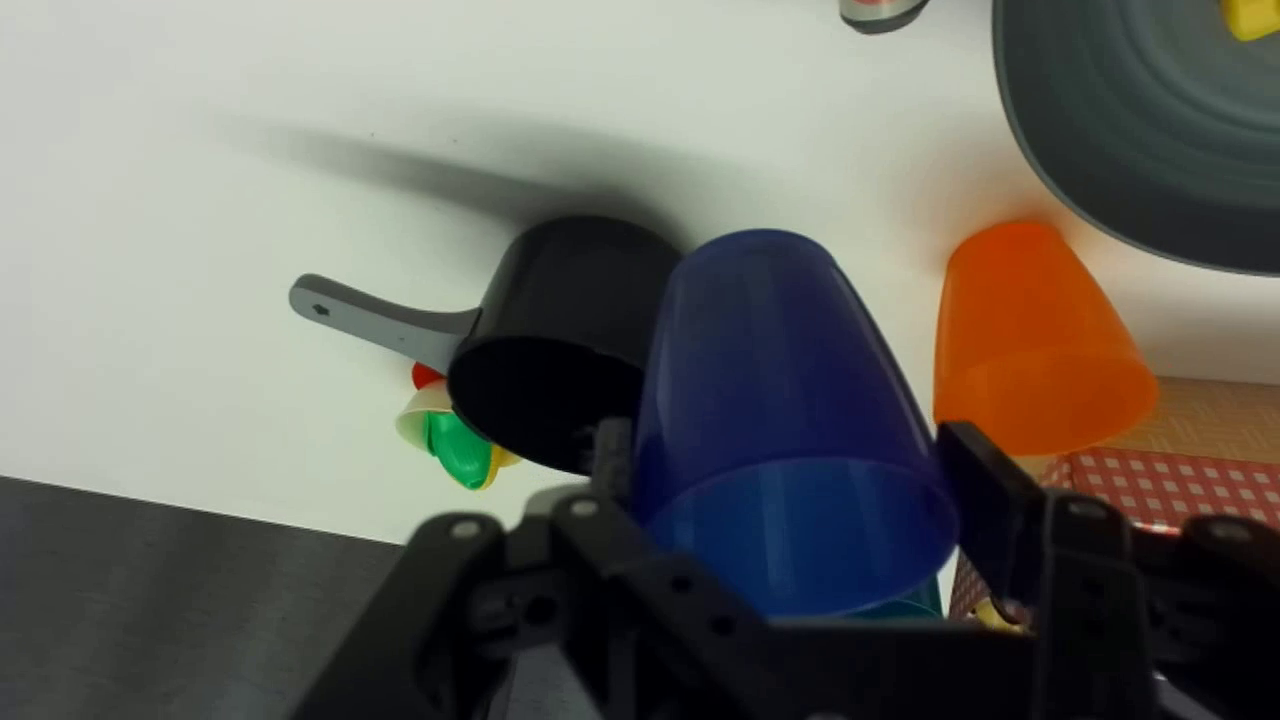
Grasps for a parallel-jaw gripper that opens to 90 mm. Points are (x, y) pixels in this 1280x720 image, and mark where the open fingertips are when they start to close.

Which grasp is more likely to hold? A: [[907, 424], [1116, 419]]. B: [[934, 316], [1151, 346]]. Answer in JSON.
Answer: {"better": "B", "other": "misses"}

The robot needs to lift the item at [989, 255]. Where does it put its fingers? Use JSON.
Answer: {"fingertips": [[917, 369], [1161, 326]]}

